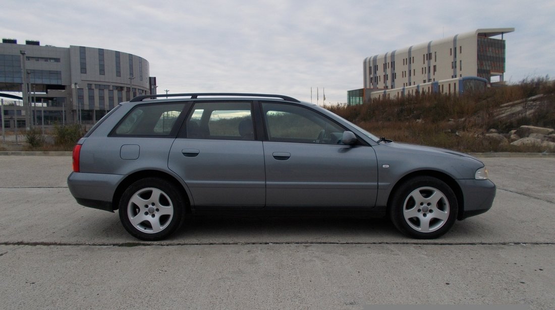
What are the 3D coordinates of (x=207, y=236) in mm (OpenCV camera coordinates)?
(-827, 961, 4820)

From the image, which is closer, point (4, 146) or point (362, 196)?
point (362, 196)

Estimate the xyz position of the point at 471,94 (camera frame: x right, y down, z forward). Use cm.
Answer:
(1180, -368, 2495)

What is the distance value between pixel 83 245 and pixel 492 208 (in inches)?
225

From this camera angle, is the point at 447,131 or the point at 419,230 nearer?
the point at 419,230

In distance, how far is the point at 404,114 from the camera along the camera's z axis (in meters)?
25.8

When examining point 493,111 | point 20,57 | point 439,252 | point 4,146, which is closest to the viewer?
point 439,252

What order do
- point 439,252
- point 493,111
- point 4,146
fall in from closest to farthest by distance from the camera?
1. point 439,252
2. point 4,146
3. point 493,111

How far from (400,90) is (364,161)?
116 feet

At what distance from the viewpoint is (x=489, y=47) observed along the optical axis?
72.7 meters

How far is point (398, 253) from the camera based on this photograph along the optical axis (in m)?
4.20

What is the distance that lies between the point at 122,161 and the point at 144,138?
1.14 ft

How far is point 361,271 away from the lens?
372 cm

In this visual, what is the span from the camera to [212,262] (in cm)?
395

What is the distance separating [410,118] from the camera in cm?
2500

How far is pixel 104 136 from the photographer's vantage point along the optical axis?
15.5 ft

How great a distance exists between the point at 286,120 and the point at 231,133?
66 centimetres

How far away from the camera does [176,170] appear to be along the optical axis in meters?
4.54

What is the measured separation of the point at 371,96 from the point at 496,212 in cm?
3521

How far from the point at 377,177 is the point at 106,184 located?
3007 millimetres

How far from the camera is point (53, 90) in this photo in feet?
261

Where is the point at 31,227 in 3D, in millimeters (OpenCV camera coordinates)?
(-3137, 927, 5230)

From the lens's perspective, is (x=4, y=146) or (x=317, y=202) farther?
(x=4, y=146)
